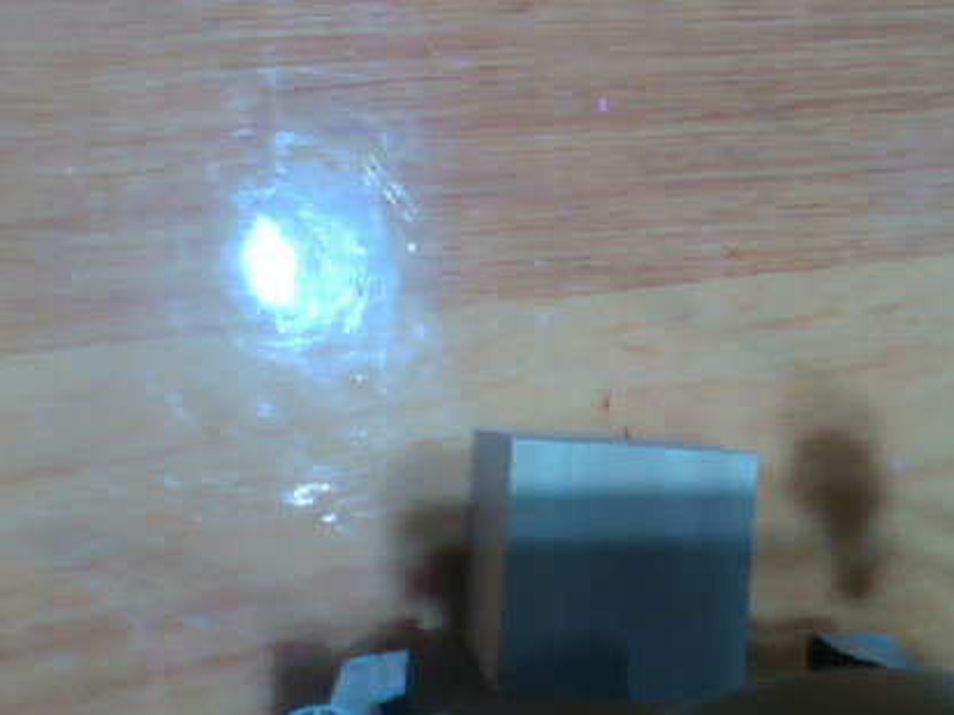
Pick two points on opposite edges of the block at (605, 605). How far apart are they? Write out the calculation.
True size ≈ 6.1 cm
Edges: (600, 700), (616, 439)
Size in pixels = sqrt((616 - 600)^2 + (700 - 439)^2) = 261 px
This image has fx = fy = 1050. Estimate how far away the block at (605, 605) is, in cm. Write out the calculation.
Distance from the camera = focal length * true size / size in pixels = 1050 * 6.1 / 261 = 24.5 cm
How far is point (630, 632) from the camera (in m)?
0.246
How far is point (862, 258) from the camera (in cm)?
30.6
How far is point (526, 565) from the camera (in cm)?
24.4
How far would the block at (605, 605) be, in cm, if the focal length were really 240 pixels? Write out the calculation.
Distance from the camera = focal length * true size / size in pixels = 240 * 6.1 / 261 = 5.6 cm
